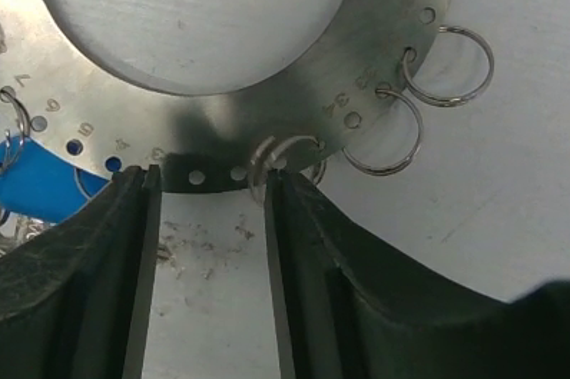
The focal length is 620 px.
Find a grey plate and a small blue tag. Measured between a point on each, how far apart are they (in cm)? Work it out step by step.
Grey plate: at (191, 135), depth ≈ 17.3 cm
Small blue tag: at (36, 189), depth ≈ 17.4 cm
Offset across the image ≈ 4.6 cm
Depth offset = 17.4 - 17.3 = 0.1 cm
Total distance = sqrt(offset across the image^2 + depth offset^2) = sqrt(4.6^2 + 0.1^2) = 4.6 cm
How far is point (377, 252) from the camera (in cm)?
9.1
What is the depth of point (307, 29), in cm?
17.0
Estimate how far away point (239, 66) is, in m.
0.172
